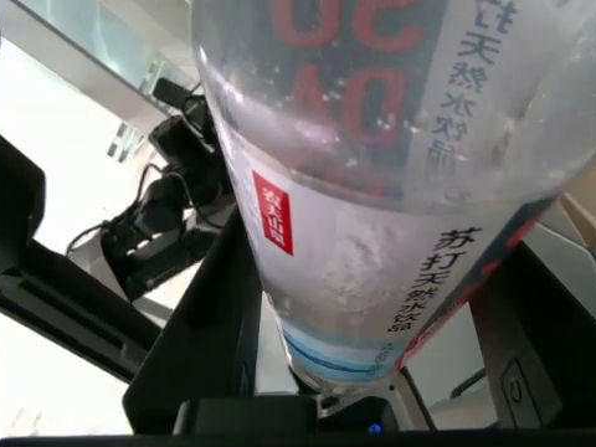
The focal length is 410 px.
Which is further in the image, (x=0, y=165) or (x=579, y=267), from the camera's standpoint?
(x=579, y=267)

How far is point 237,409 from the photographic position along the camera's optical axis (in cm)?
6.3

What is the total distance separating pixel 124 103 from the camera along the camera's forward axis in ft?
5.001

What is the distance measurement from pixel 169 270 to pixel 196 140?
16.5 centimetres

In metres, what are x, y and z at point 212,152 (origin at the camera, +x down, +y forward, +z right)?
(-0.084, 0.483, -0.099)

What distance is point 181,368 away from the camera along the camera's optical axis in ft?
0.233

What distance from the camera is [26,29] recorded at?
4.494ft

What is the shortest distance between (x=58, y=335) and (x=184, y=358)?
0.214 metres

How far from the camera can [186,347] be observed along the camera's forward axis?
0.246 feet

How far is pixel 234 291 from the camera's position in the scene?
87 millimetres

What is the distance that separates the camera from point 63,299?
0.235 metres

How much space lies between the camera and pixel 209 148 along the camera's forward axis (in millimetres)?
483

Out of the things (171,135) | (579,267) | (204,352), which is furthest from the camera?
(579,267)

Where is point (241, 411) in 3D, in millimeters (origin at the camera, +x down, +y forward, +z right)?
(29, 62, -9)

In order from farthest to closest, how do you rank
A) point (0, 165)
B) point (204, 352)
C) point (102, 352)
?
point (102, 352)
point (0, 165)
point (204, 352)

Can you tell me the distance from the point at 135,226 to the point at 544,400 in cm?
48.9

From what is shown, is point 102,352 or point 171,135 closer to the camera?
point 102,352

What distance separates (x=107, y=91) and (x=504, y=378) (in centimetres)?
166.9

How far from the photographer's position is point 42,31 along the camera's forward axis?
137.6 cm

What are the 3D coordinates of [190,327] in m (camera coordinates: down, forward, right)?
(0.020, 0.079, -0.020)

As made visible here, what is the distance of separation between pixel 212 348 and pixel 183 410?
13 millimetres
